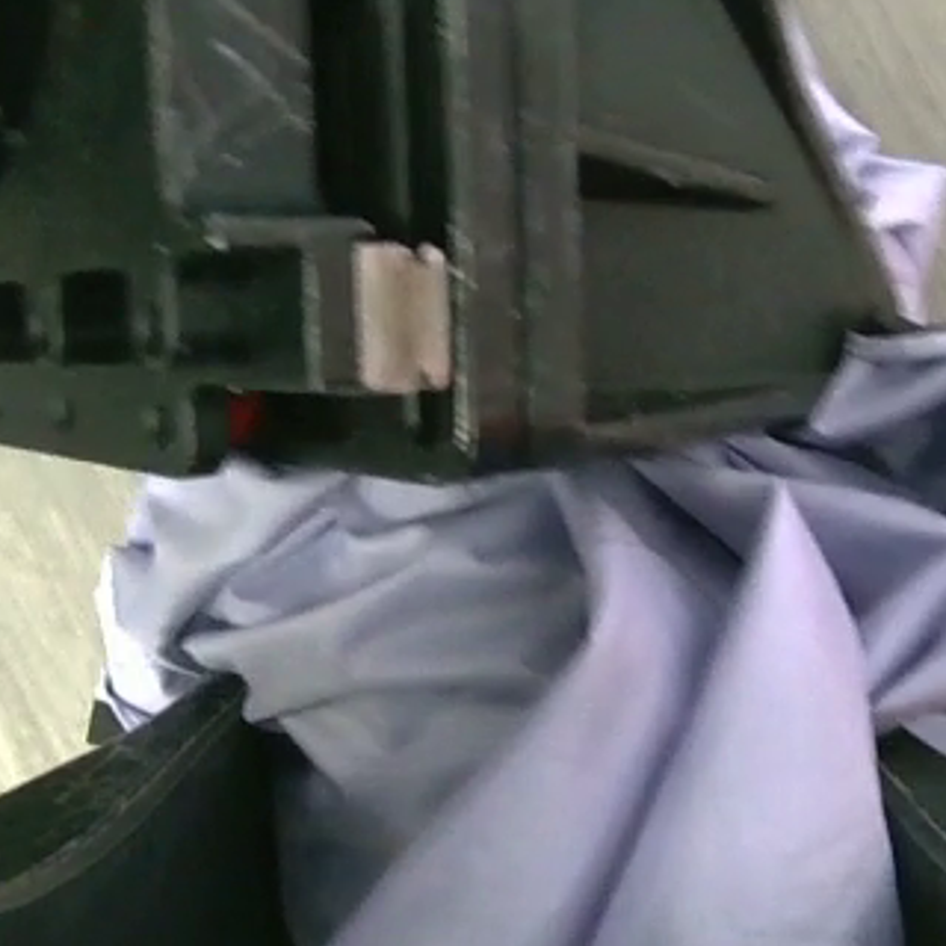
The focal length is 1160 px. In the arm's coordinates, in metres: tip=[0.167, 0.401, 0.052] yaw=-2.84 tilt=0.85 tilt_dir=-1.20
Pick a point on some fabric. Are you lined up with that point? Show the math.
Fabric: pixel (586, 702)
Going straight down, the gripper lands at: (532, 670)
Gap right in the picture ~ 0.009 m
Gap up in the picture ~ 0.005 m, ignoring height (the point only appears below the landing spot because of the viewpoint)
Picture right, in the arm's axes = (cos(yaw), sin(yaw)) = (cos(-2.84), sin(-2.84)) = (-0.955, -0.297)
Picture up, in the arm's axes = (-sin(yaw), cos(yaw)) = (0.297, -0.955)
Move = gap right * picture right + gap up * picture up = 0.009 * (-0.955, -0.297) + 0.005 * (0.297, -0.955) = (-0.007, -0.007) m
Target = tip + move = (0.167, 0.401) + (-0.007, -0.007) = (0.160, 0.394) m
Distance to move = sqrt((-0.007)**2 + (-0.007)**2) = 0.010 m
Lined up (within 0.02 m)? 0.010 < 0.02, so yes
